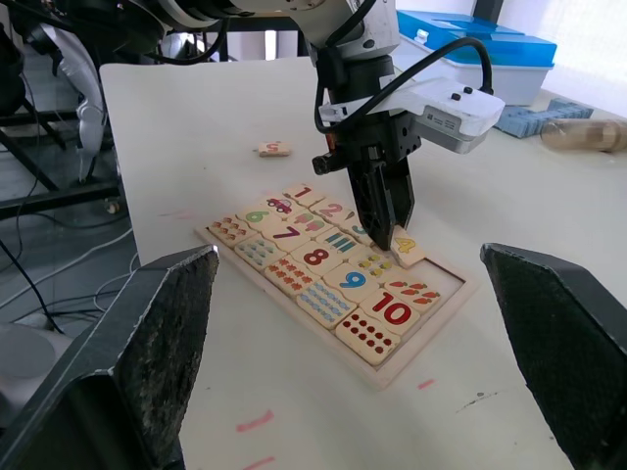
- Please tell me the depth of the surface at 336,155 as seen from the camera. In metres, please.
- 0.282 m
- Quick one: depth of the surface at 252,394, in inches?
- 8.4 in
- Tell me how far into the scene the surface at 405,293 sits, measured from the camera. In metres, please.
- 0.276 m
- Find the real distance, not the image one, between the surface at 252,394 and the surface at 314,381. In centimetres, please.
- 3.6 cm
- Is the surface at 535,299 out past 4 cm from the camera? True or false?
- true
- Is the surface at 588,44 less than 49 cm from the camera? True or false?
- false
